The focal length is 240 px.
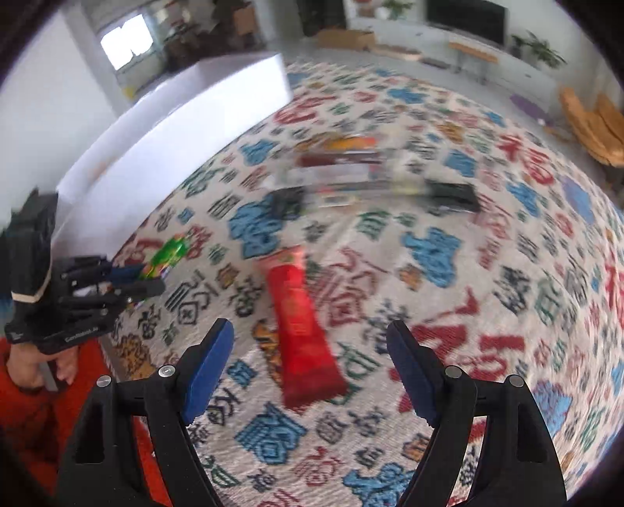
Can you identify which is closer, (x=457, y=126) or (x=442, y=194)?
(x=442, y=194)

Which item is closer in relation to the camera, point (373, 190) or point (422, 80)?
point (373, 190)

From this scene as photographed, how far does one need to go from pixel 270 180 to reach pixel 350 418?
0.26 metres

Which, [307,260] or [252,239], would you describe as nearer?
[307,260]

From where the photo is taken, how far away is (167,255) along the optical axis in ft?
0.65

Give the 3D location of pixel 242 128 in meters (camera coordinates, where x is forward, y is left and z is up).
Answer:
(0.336, 0.106, 0.208)

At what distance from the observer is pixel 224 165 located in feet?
1.01

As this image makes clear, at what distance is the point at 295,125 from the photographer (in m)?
0.33

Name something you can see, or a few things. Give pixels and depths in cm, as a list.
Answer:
- red snack packet [302, 324]: 16.0 cm

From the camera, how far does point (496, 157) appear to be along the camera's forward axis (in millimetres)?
242

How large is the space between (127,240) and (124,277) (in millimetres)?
128

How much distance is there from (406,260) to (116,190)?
1.156ft

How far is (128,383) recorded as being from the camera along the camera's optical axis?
60mm

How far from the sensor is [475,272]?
7.16 inches

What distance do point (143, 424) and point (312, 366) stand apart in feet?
0.65

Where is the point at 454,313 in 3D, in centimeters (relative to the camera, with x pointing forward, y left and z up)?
(17.1, -12.1, -4.6)

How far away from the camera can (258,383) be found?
171mm

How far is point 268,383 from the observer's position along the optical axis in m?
0.17
